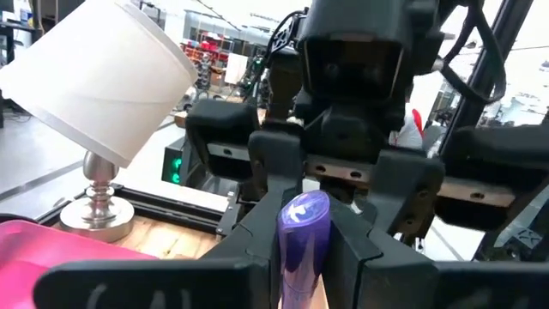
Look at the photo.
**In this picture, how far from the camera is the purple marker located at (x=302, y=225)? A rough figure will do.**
75 mm.

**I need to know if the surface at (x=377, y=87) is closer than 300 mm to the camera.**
Yes.

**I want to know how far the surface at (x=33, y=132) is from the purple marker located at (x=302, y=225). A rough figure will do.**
3840 mm.

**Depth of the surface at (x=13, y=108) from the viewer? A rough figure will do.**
3251 mm.

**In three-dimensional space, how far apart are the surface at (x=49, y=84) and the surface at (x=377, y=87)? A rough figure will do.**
416 mm.

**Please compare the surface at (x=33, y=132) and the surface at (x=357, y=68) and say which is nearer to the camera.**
The surface at (x=357, y=68).

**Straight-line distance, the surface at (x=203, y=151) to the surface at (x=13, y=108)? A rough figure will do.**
4369 mm.

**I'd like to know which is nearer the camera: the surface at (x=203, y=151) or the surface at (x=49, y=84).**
The surface at (x=203, y=151).

